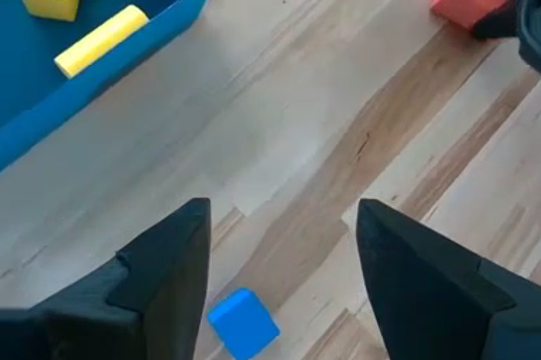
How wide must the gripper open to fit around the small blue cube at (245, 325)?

About 1.2 in.

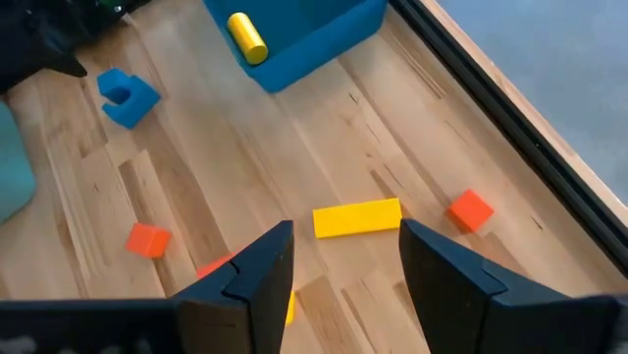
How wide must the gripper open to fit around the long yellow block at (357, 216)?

About 1.2 in.

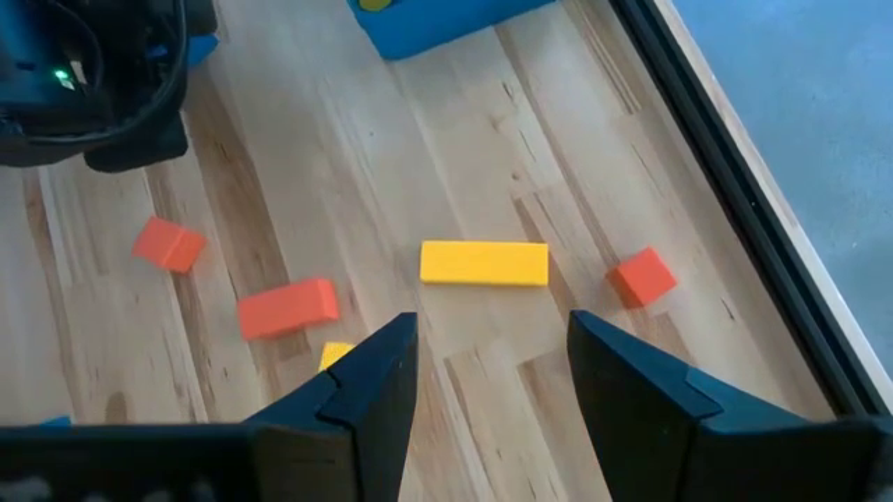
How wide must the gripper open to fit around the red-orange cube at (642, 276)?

About 1.4 in.

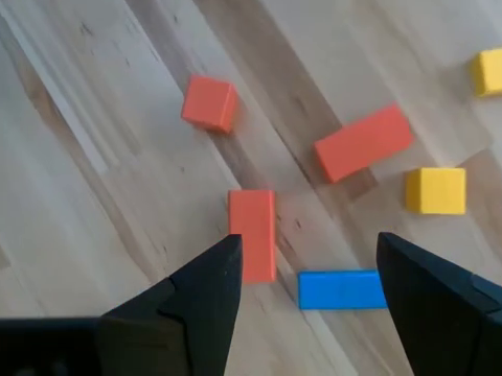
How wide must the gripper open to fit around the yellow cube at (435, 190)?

About 1.5 in.

